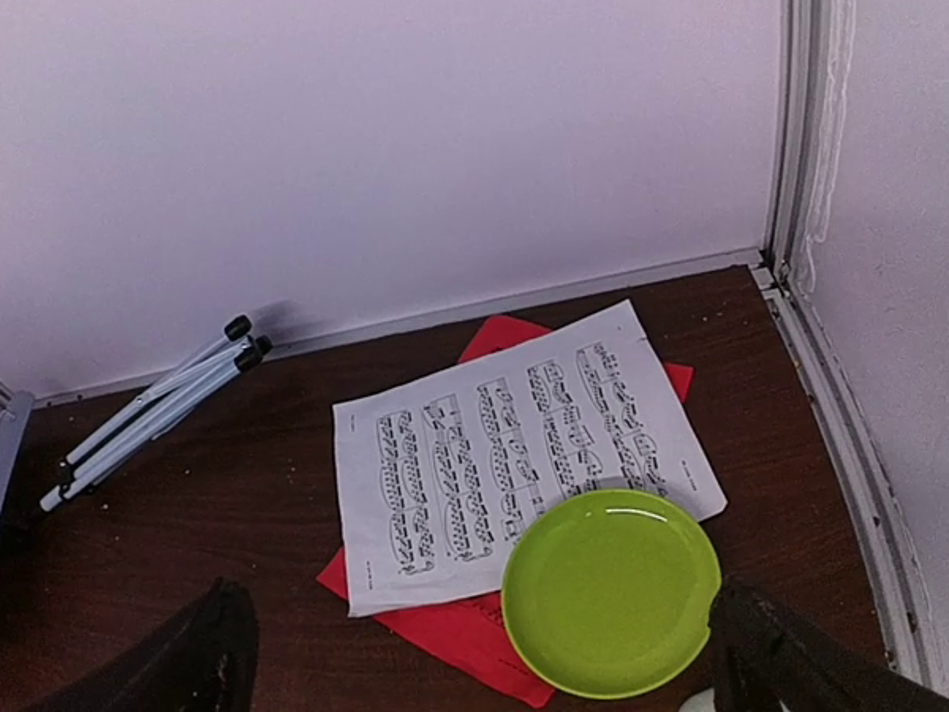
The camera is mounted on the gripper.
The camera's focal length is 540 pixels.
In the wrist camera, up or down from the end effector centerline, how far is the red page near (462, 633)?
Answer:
0.253 m down.
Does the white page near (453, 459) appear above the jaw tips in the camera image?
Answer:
Yes.
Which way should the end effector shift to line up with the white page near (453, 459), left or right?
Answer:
Left.
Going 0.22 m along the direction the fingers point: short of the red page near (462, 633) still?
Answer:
No.
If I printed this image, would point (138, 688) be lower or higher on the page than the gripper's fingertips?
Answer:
Lower.
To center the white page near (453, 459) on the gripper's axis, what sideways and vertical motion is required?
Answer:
0.019 m to the left, 0.190 m down.
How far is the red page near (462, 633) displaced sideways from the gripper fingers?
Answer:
0.010 m to the left.
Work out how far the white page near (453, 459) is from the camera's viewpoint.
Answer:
0.441 m.
